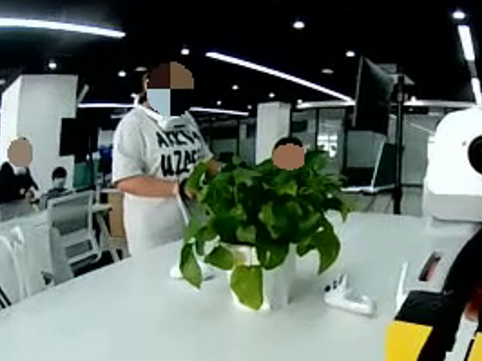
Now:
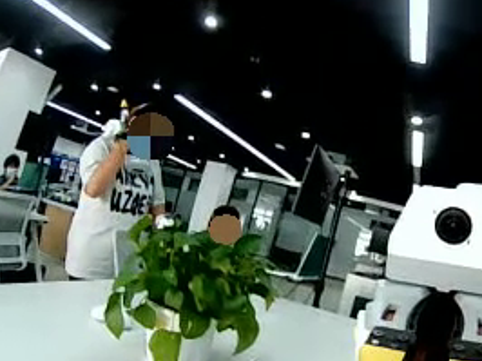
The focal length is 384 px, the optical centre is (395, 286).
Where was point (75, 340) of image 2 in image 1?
[155, 303]
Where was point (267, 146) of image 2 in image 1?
[314, 74]
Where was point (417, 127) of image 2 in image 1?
[462, 22]
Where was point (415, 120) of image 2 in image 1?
[458, 15]
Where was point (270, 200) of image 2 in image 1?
[332, 124]
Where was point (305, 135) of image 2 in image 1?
[350, 54]
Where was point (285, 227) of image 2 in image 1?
[352, 146]
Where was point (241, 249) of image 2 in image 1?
[306, 168]
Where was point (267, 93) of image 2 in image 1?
[299, 24]
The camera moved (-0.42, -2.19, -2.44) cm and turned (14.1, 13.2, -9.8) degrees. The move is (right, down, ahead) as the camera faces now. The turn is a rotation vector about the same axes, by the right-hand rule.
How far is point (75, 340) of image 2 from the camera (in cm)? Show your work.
Match in image 1: (155, 303)
Lens distortion: too large to triangulate
Depth by eye ~ 57.9 cm
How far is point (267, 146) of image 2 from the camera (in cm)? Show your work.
Match in image 1: (314, 74)
Lens distortion: too large to triangulate
Depth by eye ~ 521.2 cm
